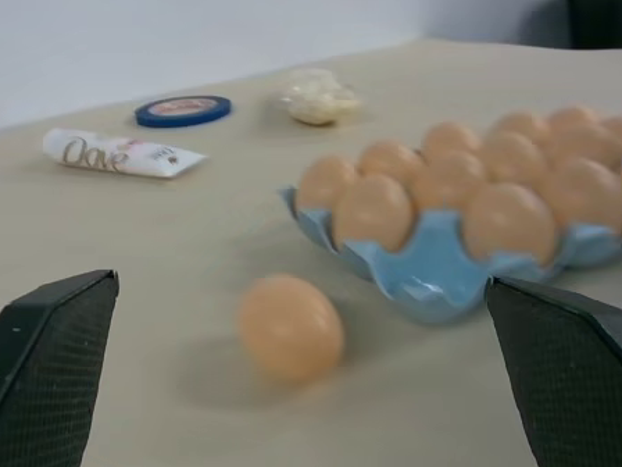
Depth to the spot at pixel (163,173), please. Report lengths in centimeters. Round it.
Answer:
44 centimeters
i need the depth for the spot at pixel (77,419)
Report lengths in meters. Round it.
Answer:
0.08 meters
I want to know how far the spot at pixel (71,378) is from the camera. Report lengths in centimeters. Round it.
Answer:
8 centimeters
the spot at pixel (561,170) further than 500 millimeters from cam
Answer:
no
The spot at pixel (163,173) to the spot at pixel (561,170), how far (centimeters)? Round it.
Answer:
29 centimeters
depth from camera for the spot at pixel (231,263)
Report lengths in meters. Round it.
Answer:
0.31 meters
